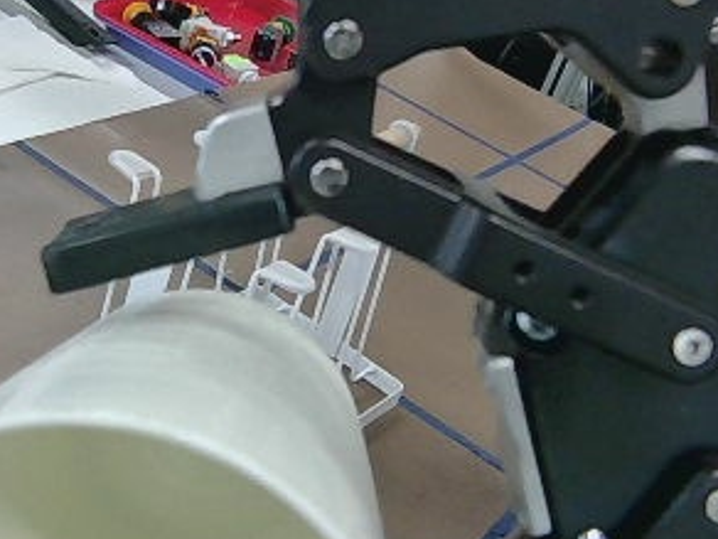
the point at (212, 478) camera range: 0.209 m
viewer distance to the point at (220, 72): 1.266 m
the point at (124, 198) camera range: 0.873 m
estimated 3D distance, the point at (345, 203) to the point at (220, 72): 1.133 m
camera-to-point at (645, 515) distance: 0.177 m
